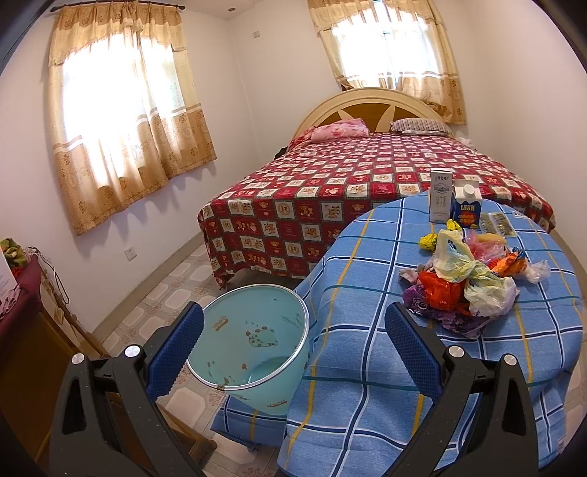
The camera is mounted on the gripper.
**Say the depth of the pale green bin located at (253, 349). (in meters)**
0.490 m.

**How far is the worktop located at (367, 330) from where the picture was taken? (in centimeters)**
Roughly 27.6 cm.

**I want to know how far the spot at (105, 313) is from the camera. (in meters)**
About 1.161 m from the camera.

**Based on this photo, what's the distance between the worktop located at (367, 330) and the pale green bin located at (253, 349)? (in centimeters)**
Somewhere around 32.0 cm.

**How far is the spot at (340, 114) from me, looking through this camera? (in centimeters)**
The camera is 233.4 cm from the spot at (340, 114).

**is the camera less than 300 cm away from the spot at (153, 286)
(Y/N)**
Y

